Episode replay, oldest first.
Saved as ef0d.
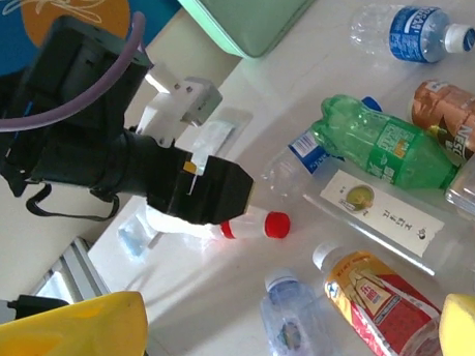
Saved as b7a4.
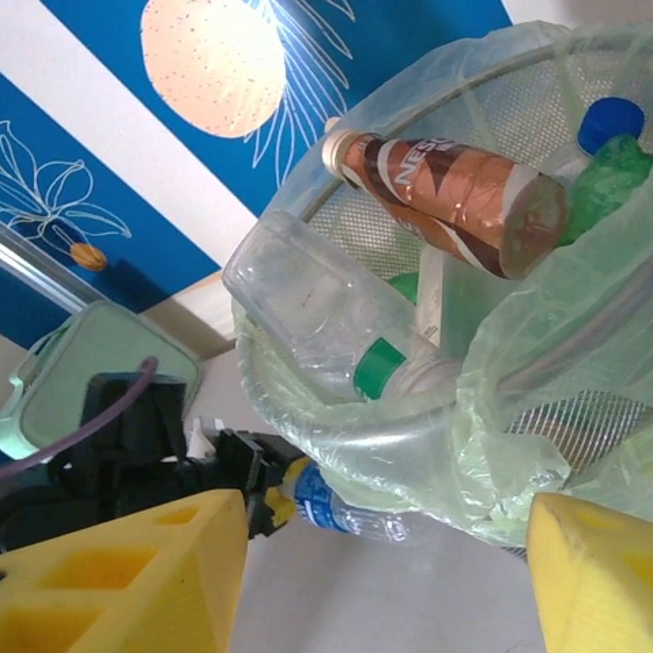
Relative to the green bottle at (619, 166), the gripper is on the left.
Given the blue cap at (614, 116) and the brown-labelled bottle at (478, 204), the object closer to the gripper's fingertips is the brown-labelled bottle.
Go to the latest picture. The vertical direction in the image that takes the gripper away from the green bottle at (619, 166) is down.
